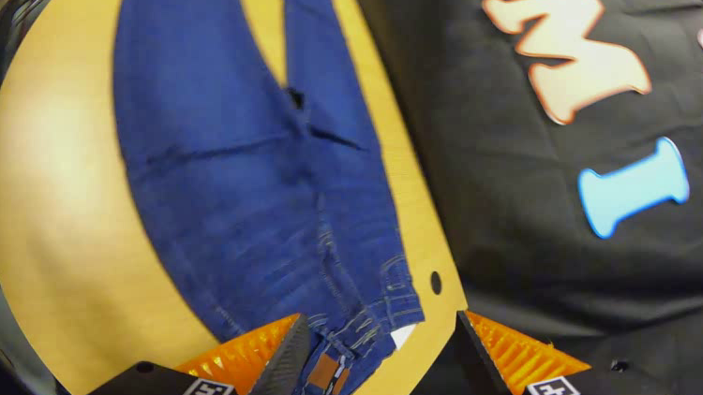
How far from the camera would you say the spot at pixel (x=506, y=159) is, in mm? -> 579 mm
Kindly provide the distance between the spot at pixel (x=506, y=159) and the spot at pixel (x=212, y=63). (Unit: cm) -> 58.0 cm
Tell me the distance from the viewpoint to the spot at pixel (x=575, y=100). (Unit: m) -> 0.464 m
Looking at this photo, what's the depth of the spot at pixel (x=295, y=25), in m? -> 0.450 m
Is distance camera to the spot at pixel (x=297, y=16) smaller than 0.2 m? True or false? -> false
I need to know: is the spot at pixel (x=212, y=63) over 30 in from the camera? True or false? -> false
